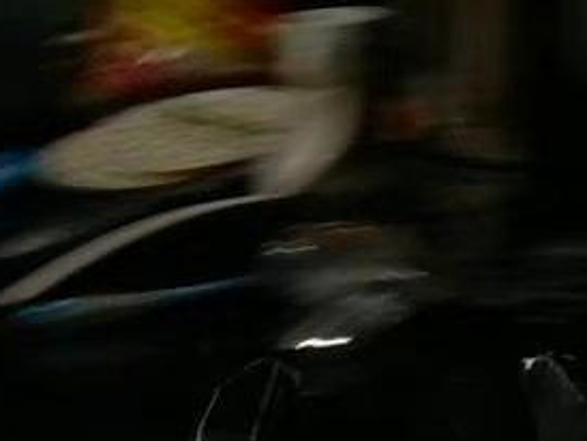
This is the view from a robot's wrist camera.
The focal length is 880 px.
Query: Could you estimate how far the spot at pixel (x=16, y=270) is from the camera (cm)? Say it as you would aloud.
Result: Forty-eight centimetres.
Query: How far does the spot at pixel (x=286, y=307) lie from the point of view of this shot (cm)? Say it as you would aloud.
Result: Forty-two centimetres.
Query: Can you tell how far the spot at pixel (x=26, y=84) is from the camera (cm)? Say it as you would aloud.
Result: Eighty-three centimetres.
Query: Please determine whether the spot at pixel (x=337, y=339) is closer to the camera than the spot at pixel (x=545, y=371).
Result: Nope.
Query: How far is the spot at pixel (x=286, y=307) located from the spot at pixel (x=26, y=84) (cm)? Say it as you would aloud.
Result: Fifty centimetres.
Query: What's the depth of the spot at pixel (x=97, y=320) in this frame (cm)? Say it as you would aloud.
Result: Forty-three centimetres.
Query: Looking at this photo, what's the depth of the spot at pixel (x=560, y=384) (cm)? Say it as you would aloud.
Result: Nine centimetres.
